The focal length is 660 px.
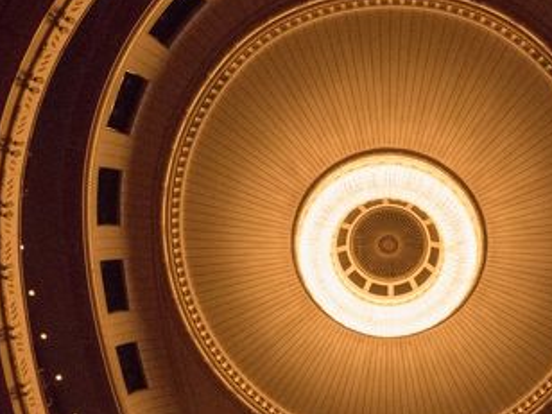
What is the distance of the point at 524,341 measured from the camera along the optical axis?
1157cm

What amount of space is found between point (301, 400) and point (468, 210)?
15.7ft

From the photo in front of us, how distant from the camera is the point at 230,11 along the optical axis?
11402 mm

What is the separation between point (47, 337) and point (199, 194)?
347 centimetres

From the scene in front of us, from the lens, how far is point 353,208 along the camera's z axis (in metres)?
11.8

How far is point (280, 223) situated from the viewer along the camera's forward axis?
1237 centimetres

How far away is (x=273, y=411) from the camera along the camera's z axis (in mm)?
12302

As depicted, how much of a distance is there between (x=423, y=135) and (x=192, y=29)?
4.30 m

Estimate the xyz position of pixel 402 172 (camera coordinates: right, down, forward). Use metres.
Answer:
(2.22, -0.59, 11.34)

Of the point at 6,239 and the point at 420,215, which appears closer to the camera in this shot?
the point at 6,239

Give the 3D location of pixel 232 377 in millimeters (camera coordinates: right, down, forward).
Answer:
(-782, 3187, 12398)

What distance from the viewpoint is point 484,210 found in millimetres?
11619

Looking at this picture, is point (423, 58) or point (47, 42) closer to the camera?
point (47, 42)

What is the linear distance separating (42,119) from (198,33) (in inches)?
112

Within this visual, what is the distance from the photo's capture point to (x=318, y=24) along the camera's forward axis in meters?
11.3

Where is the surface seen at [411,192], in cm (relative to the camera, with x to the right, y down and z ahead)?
(235, -25, 1121)

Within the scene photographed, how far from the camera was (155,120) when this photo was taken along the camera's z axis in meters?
12.0

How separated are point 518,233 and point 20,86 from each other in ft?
27.0

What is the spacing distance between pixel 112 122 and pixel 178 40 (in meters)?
1.79

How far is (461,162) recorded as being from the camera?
11.6 m
